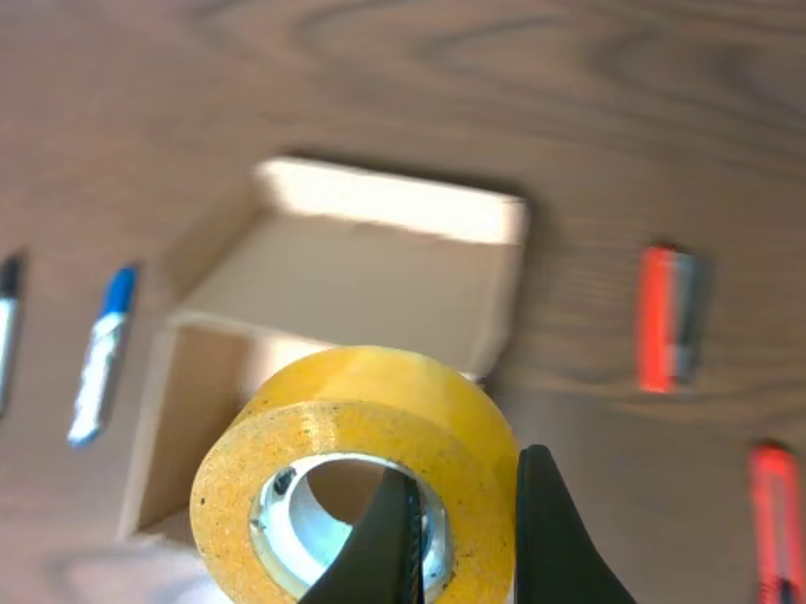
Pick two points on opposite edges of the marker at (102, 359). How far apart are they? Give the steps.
True size: about 14.9 cm
Edges: (81, 444), (126, 265)
Apparent size = sqrt((126 - 81)^2 + (444 - 265)^2) = 185 px
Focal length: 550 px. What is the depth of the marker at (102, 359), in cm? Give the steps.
Distance from the camera = focal length * true size / apparent size = 550 * 14.9 / 185 = 44.3 cm
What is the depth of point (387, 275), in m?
0.379
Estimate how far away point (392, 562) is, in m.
0.060
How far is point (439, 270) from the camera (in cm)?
38.5
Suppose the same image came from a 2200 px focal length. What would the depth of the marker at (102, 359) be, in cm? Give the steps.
Distance from the camera = focal length * true size / apparent size = 2200 * 14.9 / 185 = 177.2 cm
